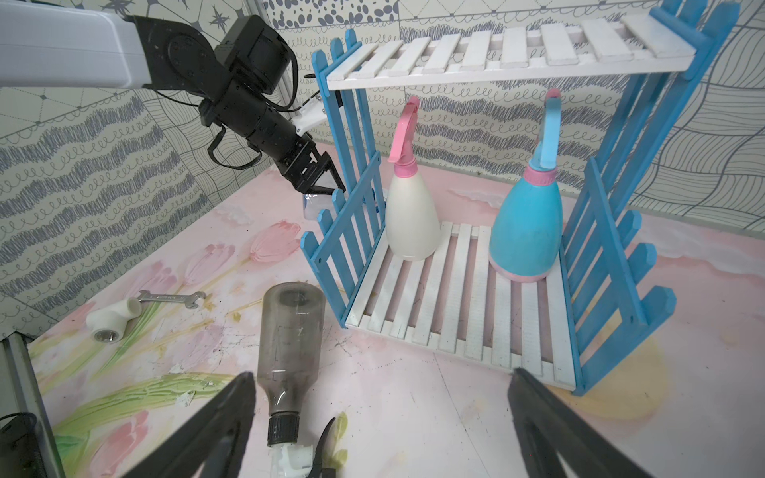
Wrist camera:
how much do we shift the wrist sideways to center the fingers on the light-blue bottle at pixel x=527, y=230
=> 6.8 inches to the right.
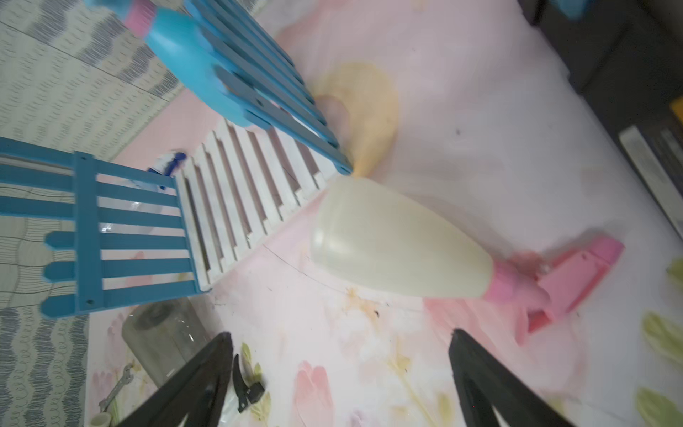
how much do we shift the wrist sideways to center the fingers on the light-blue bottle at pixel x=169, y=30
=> 6.3 inches to the left.
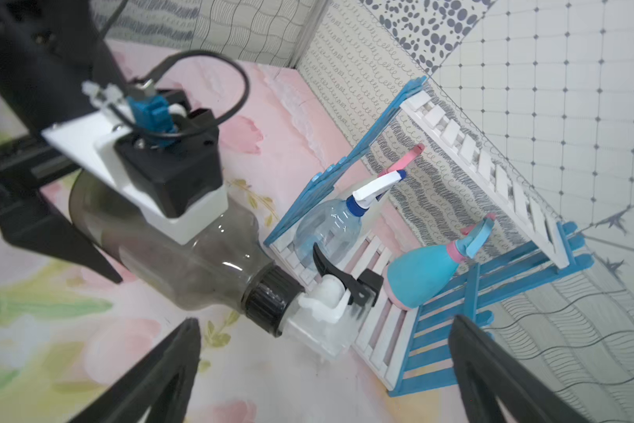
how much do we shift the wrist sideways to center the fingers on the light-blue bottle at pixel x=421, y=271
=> 6.4 inches to the right.
